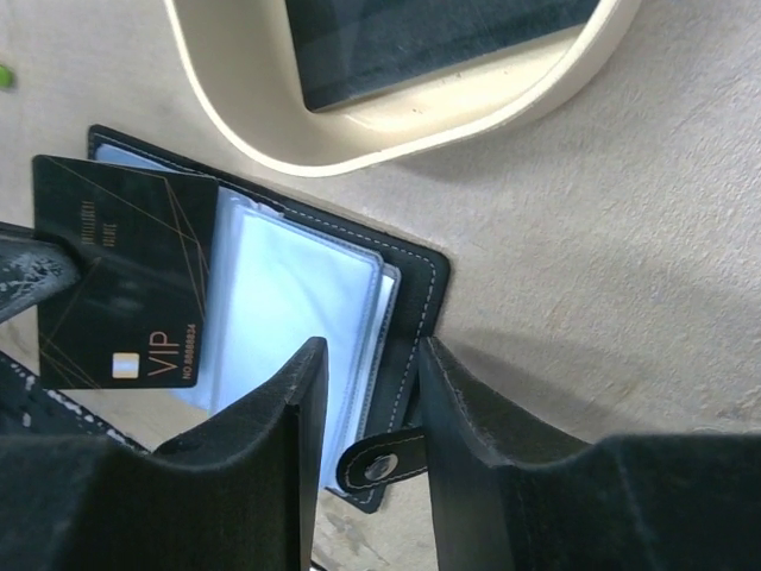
- How far apart sideways are the gripper tips and the black VIP card at [120, 274], and in what direction?
a. 0.086 m right
b. 0.086 m left
- b
- How deep is the black VIP card at [120, 274] relative to the fingertips, in the gripper's pointing direction in metres?
- 0.033 m
